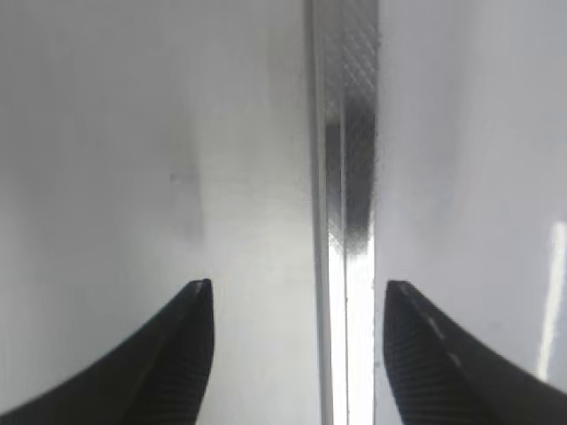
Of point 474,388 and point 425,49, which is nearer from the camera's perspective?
point 474,388

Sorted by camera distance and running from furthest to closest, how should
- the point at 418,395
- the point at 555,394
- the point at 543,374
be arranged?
the point at 543,374, the point at 418,395, the point at 555,394

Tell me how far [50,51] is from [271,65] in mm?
66

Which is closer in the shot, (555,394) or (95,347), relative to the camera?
(555,394)

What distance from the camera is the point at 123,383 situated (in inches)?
2.81

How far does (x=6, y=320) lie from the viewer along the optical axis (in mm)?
156

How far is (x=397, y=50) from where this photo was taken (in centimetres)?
12.8

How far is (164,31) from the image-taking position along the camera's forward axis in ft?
0.41

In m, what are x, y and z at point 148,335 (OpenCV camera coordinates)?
(-0.028, 0.027, 0.088)

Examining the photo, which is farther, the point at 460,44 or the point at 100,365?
the point at 460,44

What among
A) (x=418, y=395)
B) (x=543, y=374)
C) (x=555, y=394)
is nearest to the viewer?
(x=555, y=394)

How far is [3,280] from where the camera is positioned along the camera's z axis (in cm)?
15.1

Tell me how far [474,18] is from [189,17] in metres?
0.08

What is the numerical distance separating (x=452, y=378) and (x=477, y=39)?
3.81 inches

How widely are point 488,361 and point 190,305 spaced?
0.06 metres

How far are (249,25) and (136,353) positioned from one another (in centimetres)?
9.3

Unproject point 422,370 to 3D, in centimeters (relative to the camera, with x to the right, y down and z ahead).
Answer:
(2.8, 3.5, 9.1)

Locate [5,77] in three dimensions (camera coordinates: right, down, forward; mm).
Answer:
(-84, -37, 131)

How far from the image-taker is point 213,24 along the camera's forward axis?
12.7 cm

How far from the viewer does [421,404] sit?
9.2 cm

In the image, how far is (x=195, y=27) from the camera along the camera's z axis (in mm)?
126

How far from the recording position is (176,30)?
4.97 inches
